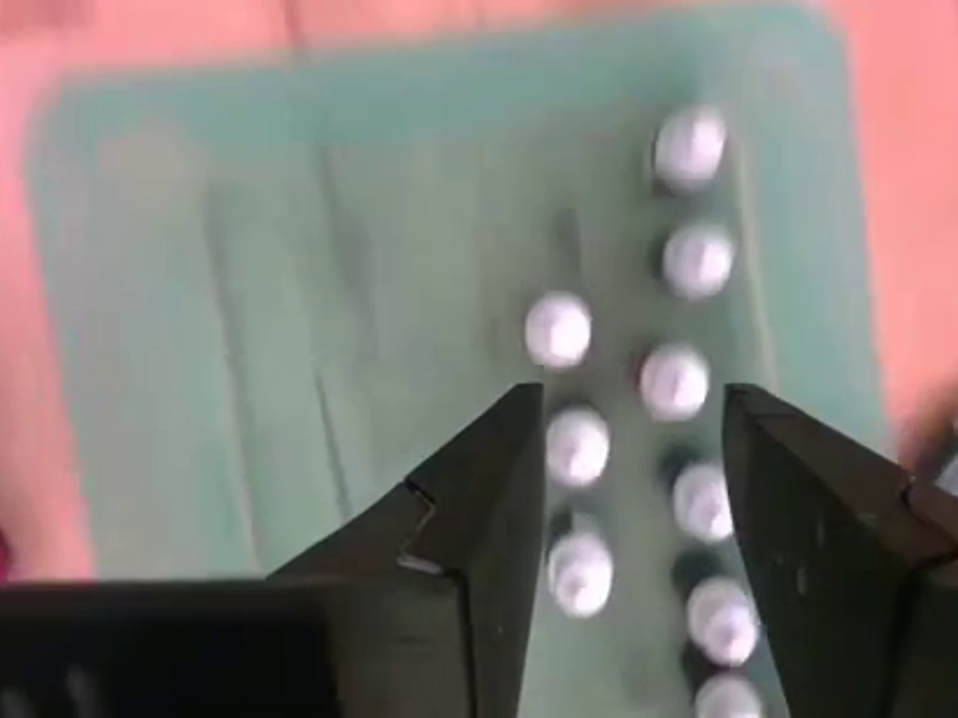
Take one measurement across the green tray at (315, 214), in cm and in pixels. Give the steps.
Physical size ≈ 25.1 cm
Edges: (76, 434), (870, 337)
Apparent size = √((870 − 76)² + (434 − 337)²) = 800 px
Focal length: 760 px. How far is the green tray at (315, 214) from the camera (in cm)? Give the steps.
Depth = focal length × physical size ÷ apparent size = 760 × 25.1 ÷ 800 = 23.8 cm
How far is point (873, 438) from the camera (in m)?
0.244
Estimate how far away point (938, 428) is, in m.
0.245
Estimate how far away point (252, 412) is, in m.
0.233
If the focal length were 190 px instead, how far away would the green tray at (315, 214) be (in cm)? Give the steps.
Depth = focal length × physical size ÷ apparent size = 190 × 25.1 ÷ 800 = 6.0 cm
